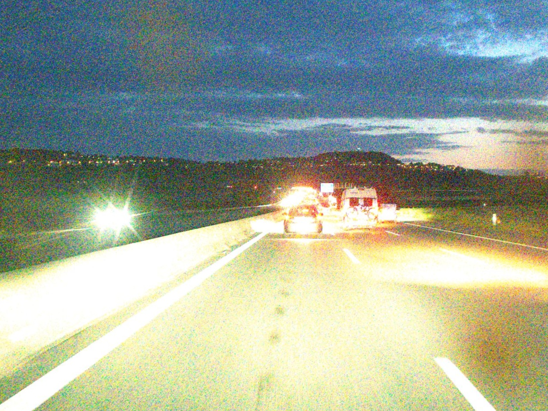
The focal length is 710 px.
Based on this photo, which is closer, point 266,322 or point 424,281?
point 266,322

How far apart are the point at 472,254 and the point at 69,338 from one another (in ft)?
52.9

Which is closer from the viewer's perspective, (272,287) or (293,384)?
(293,384)

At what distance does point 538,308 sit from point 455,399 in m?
5.39

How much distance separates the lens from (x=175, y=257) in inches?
626

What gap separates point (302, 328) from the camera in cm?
879

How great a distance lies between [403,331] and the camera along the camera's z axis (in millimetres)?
8536

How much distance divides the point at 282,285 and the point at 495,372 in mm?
7338

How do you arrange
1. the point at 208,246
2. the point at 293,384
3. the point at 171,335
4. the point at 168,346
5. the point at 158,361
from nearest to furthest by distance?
the point at 293,384
the point at 158,361
the point at 168,346
the point at 171,335
the point at 208,246

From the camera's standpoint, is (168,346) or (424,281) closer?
(168,346)

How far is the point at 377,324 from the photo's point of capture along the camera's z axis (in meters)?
9.06

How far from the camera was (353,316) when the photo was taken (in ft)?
32.0

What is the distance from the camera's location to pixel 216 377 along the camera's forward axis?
6.36m

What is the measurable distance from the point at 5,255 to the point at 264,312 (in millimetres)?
7288

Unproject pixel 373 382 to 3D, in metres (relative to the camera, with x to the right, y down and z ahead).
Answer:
(0.86, 1.45, 6.10)

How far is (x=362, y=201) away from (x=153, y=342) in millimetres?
33749

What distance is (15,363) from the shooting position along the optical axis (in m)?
6.69

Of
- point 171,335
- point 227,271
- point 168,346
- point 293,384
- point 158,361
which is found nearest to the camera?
point 293,384

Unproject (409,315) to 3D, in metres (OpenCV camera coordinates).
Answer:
(1.89, 1.46, 9.83)

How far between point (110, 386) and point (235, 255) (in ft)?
48.4

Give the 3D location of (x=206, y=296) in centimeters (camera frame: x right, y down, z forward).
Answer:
(-110, 143, 1174)

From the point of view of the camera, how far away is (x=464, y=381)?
20.0ft

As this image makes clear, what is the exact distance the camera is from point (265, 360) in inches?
275
